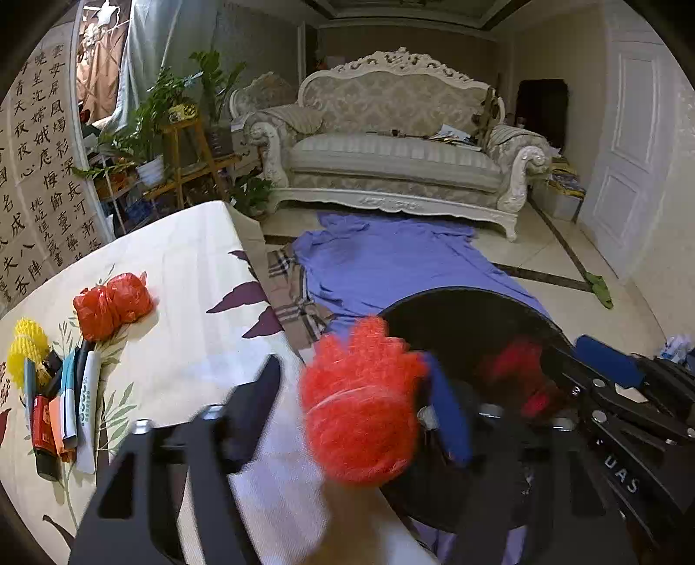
The camera's distance to the surface at (322, 84) is greater than its distance to the surface at (299, 157) by 0.24 metres.
Measured from the camera, the surface at (211, 437) is 0.06 metres away.
From the camera's viewpoint, the closer of the surface at (244, 77) and the surface at (364, 304) is the surface at (364, 304).
The Euclidean distance from the surface at (364, 304) to the surface at (184, 137) measures 1.24 metres.
The camera's distance to the surface at (184, 137) comes out to 0.99 metres.
The surface at (300, 121) has a depth from the camera of 1.49 metres.
distance from the surface at (300, 121) to the surface at (299, 157) is roughly 0.34 metres
